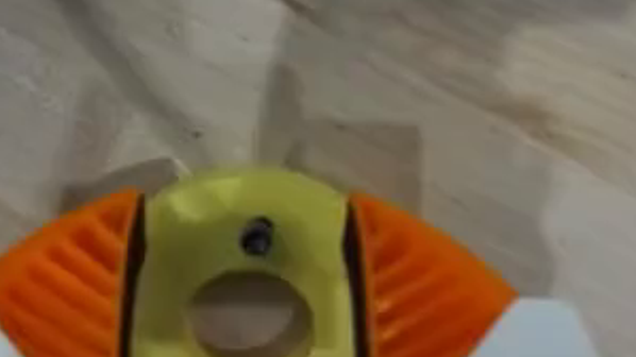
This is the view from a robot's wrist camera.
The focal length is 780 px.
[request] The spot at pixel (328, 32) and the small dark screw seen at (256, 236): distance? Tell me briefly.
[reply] 6.0 centimetres
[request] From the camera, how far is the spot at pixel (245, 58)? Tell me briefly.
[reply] Approximately 21.8 centimetres.
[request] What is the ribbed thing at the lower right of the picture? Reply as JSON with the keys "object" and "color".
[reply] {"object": "gripper finger", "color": "orange"}
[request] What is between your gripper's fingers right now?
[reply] A yellow piece with a round hole
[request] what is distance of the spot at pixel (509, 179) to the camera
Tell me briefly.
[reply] The camera is 23.0 centimetres from the spot at pixel (509, 179).
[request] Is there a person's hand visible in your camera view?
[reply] No, there is no hand in view.
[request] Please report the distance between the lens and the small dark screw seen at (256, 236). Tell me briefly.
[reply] Approximately 21.0 centimetres.
